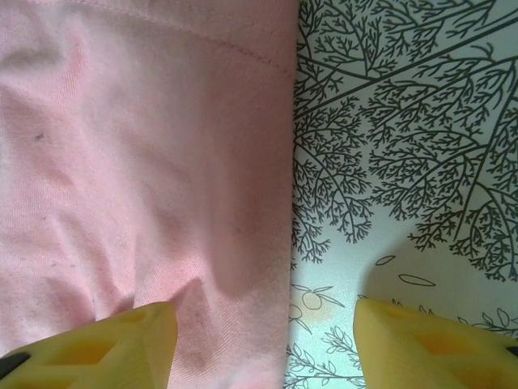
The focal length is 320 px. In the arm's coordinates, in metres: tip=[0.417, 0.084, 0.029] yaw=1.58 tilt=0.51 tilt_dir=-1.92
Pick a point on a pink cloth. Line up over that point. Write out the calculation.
Pink cloth: at (146, 125)
Where the gripper would land: (282, 292)
Offset right in the image: about -0.045 m
Offset up in the image: about 0.053 m
Image right, in the arm's axes = (cos(yaw), sin(yaw)) = (cos(1.58), sin(1.58)) = (-0.009, 1.000)
Image up, in the arm's axes = (-sin(yaw), cos(yaw)) = (-1.000, -0.009)
Move = offset right * image right + offset up * image up = -0.045 * (-0.009, 1.000) + 0.053 * (-1.000, -0.009) = (-0.053, -0.045) m
Target = tip + move = (0.417, 0.084) + (-0.053, -0.045) = (0.364, 0.039) m
Distance to move = sqrt((-0.053)^2 + (-0.045)^2) = 0.070 m
Lined up before moving (within 0.02 m)? 0.070 >= 0.02, so no
